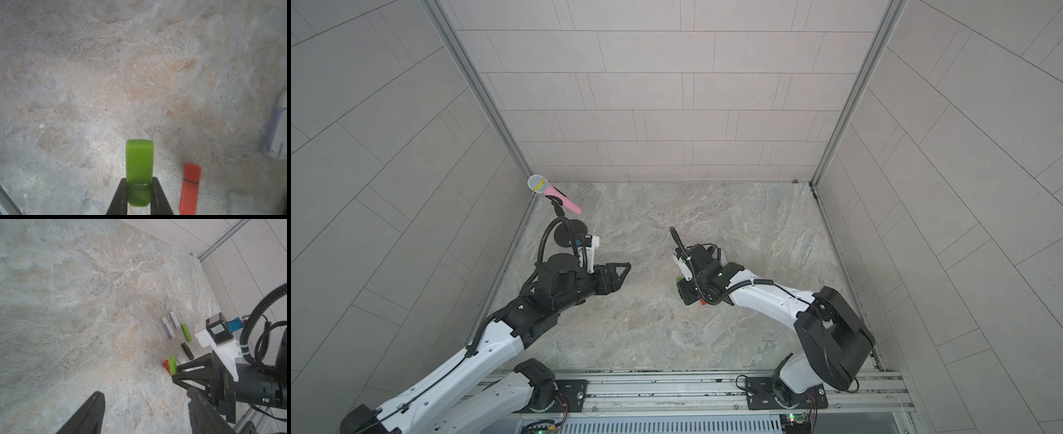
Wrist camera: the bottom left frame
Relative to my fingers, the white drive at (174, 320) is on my right.
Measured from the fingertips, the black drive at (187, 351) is 34 centimeters away.
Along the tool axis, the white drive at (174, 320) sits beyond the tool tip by 32 centimeters.
